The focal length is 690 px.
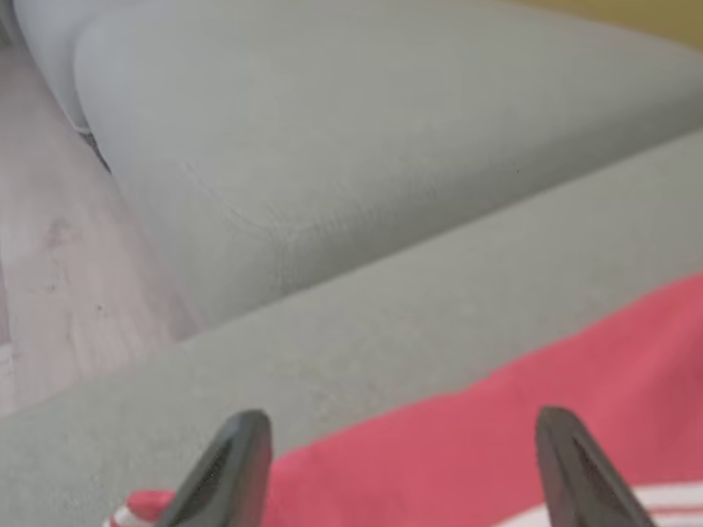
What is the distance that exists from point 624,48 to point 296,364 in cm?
58.5

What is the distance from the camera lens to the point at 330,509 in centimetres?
18.9

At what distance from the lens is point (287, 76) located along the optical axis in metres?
0.768

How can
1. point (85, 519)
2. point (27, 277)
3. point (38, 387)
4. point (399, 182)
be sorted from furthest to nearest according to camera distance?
point (27, 277)
point (38, 387)
point (399, 182)
point (85, 519)

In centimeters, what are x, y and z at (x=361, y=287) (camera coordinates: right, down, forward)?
(0.6, 1.3, 37.9)

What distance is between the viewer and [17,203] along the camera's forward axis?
1616 mm

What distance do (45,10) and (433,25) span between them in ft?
4.271

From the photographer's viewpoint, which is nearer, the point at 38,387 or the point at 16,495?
the point at 16,495

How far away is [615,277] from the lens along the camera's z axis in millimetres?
322

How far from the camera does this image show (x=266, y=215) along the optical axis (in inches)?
22.18

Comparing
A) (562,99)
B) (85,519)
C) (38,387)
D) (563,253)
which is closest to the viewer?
(85,519)

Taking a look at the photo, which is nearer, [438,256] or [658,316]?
[658,316]

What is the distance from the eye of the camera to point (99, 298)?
1.185 metres

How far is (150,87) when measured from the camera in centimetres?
91.1

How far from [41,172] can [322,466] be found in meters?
1.760

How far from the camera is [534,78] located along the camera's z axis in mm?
669

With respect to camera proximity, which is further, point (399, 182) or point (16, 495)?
point (399, 182)

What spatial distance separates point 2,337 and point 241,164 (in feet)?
2.315

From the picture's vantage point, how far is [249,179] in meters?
0.607

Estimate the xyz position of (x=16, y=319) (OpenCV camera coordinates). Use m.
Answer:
(-0.557, 0.095, 1.170)

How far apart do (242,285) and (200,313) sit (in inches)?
5.76

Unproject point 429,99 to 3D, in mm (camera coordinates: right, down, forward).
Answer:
(72, -147, 649)

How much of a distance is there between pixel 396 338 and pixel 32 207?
146.7 centimetres
